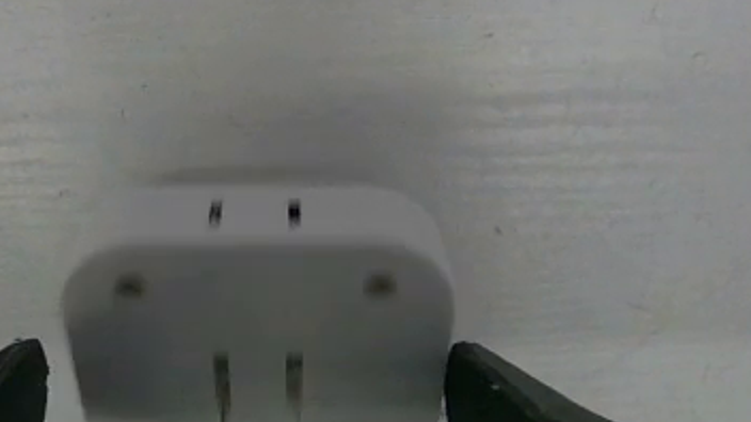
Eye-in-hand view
Query: Is the blurred white adapter at (250, 301) less than 1 cm from the gripper's fingertips? Return a boolean.
Result: False
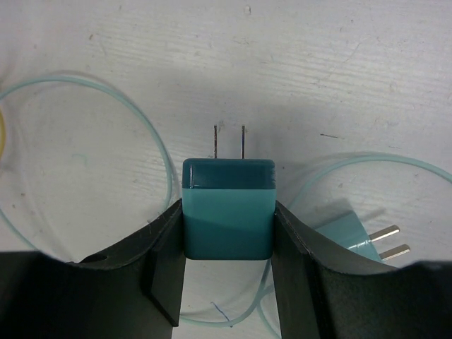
Query: Is the teal plug at (227, 207) less than 1 cm from the gripper's fingertips? Return a boolean.
Result: False
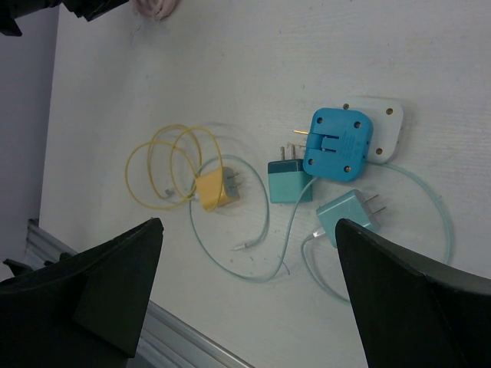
Query: Is the blue socket at (337, 143) less than 30 cm from the gripper's fingertips? Return a boolean.
Result: True
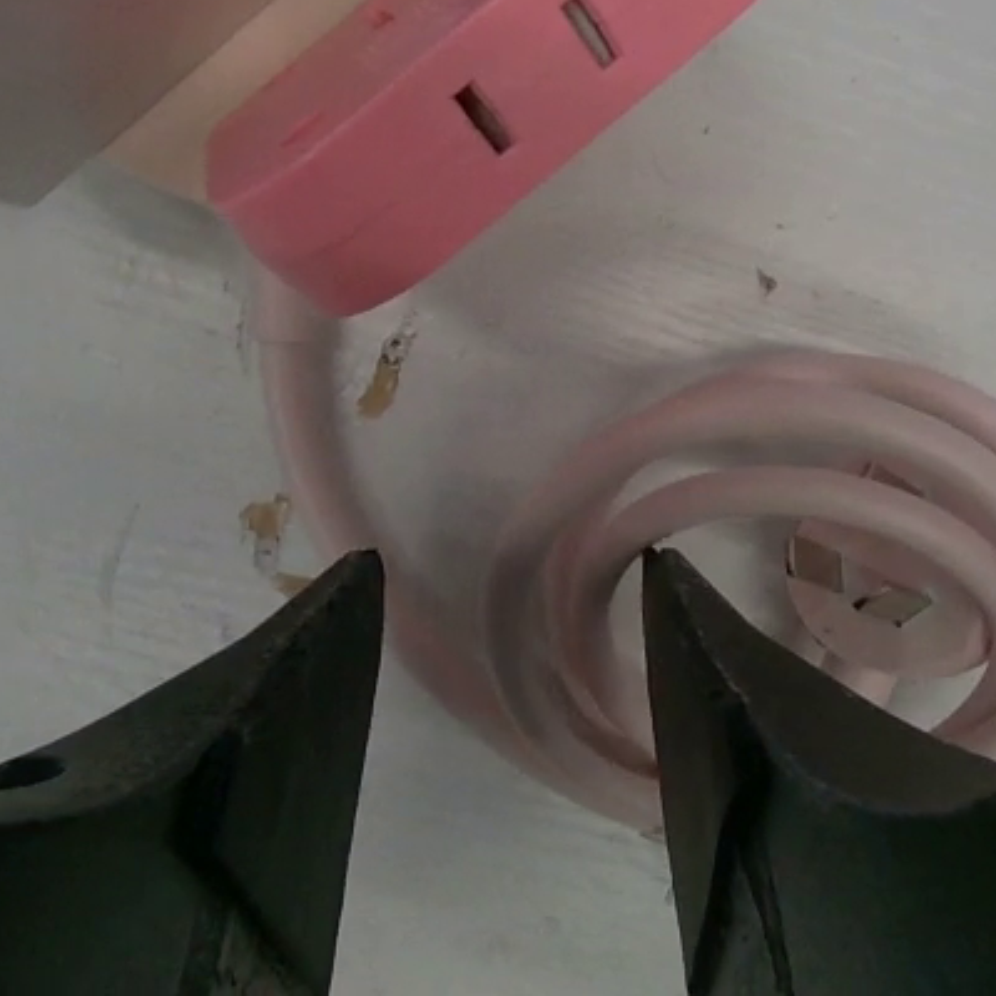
Query: Is the pink socket at (501, 53) less than 10 cm from the gripper's fingertips? Return a boolean.
Result: True
